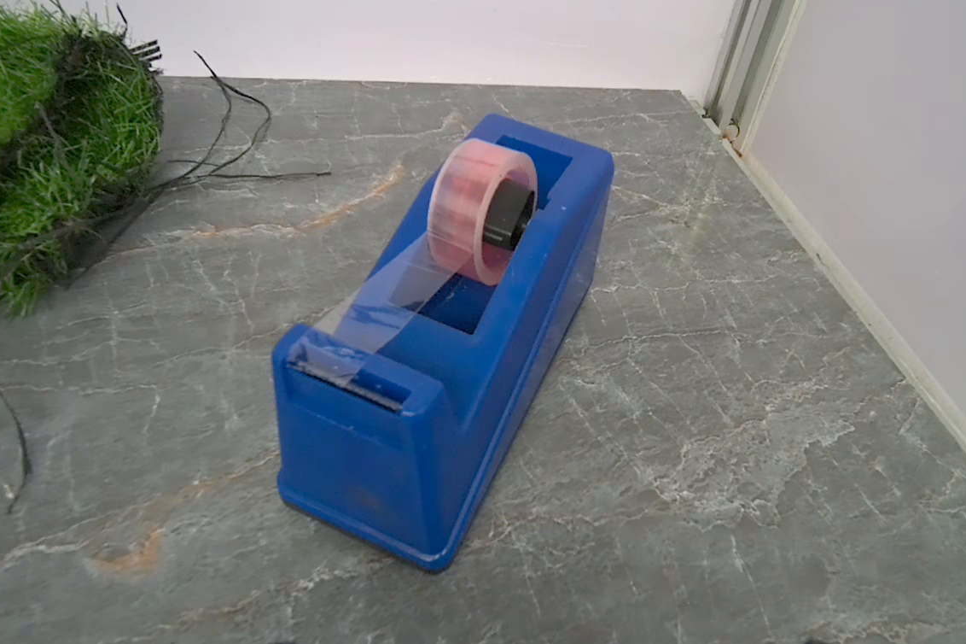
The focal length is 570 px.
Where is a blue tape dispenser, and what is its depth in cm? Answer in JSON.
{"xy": [439, 336], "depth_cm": 17.4}
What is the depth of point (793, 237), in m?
0.344
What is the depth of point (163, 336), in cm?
23.0
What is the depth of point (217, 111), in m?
0.357
